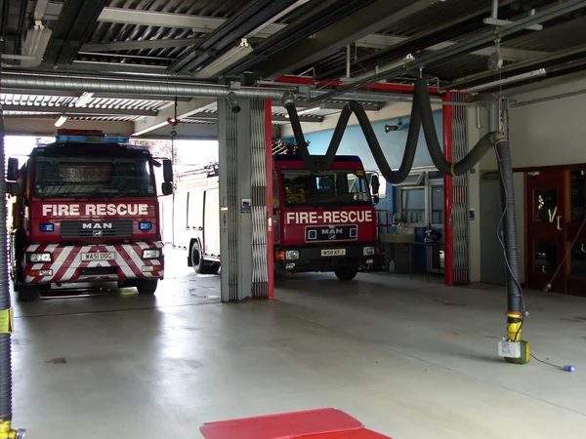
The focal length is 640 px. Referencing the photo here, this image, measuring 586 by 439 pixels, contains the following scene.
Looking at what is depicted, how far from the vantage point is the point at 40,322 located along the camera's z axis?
8.45 metres

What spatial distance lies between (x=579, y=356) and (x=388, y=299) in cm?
413

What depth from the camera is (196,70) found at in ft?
31.1

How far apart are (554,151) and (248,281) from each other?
5.63m

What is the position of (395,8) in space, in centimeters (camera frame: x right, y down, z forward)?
(104, -215, 647)

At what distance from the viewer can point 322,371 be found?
582 cm

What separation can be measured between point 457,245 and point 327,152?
12.3ft

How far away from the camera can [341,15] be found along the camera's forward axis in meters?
6.70

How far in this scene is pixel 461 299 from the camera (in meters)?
10.1

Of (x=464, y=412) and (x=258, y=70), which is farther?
(x=258, y=70)

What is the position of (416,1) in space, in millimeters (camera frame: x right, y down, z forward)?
(1190, -2102, 6117)

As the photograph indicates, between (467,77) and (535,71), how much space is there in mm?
2330

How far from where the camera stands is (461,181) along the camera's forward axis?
1190cm

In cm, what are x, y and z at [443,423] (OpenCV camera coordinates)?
(105, 142, 440)

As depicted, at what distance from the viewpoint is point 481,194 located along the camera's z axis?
39.7 feet

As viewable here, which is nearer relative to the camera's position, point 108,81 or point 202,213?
point 108,81

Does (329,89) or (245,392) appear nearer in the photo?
(245,392)

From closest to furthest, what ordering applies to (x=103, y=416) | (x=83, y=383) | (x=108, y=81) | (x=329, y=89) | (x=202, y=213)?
(x=103, y=416), (x=83, y=383), (x=108, y=81), (x=329, y=89), (x=202, y=213)

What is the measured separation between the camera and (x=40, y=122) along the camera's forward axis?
639 inches

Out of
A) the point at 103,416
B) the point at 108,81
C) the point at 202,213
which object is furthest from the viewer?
the point at 202,213

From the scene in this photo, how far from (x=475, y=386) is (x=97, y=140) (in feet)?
23.9

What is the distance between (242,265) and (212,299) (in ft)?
2.66

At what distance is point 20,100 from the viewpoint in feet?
44.0
